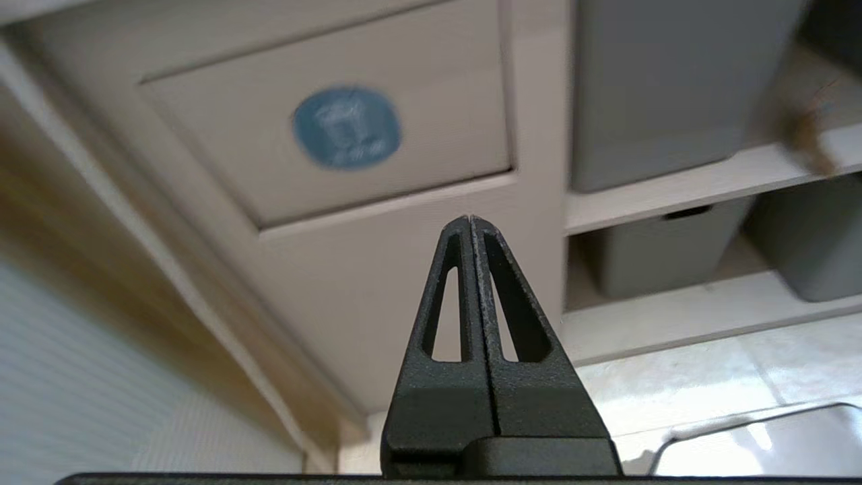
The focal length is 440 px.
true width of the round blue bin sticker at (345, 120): 10 cm
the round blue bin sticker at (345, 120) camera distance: 40 cm
